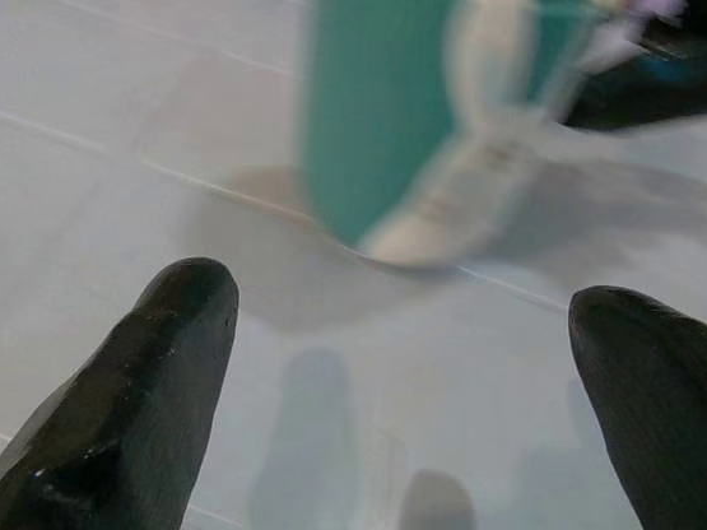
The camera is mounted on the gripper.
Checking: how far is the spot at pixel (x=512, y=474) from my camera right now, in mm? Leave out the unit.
136

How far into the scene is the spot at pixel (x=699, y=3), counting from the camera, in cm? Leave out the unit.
18

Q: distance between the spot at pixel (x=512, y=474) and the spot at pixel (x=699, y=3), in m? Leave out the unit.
0.18

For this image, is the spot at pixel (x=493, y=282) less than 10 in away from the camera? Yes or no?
Yes.

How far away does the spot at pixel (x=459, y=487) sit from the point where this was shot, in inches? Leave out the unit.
5

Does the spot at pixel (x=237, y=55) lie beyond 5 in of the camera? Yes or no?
Yes.

